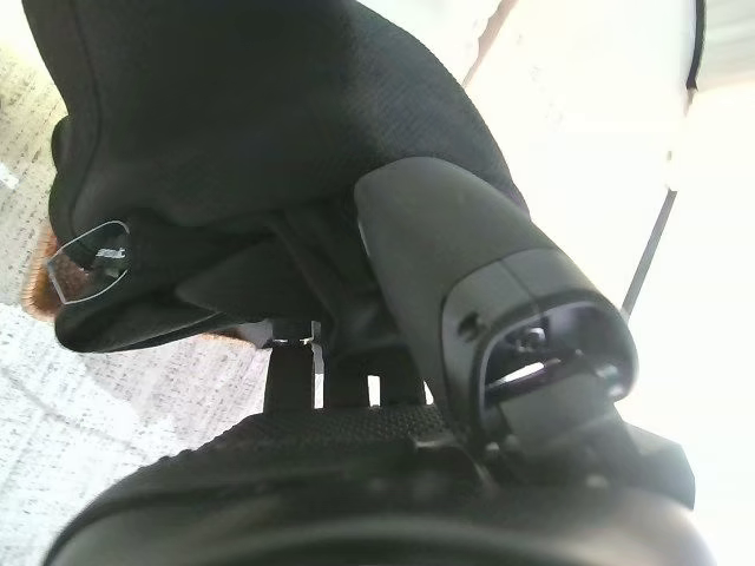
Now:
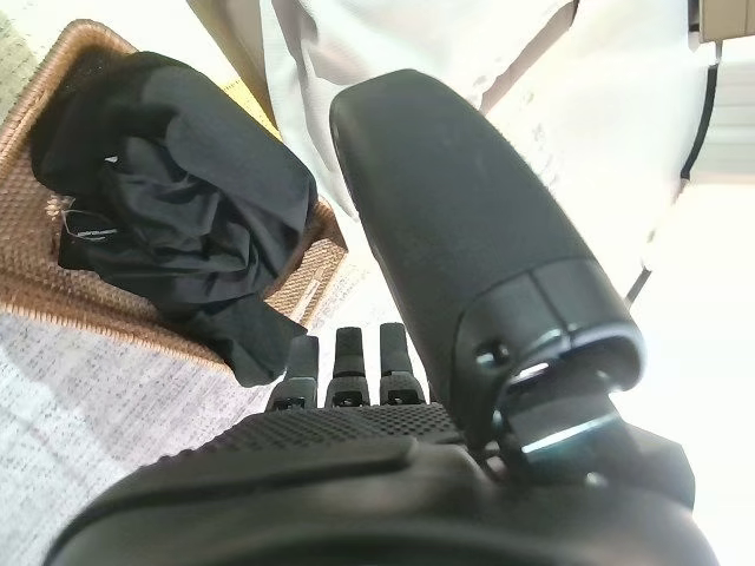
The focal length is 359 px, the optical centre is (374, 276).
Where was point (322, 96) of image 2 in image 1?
hidden
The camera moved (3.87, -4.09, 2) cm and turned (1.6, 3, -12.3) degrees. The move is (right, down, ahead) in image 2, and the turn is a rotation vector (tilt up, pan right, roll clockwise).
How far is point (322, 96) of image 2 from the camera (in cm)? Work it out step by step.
In image 1: hidden, so can't triangulate
Estimated depth ~ 51.4 cm
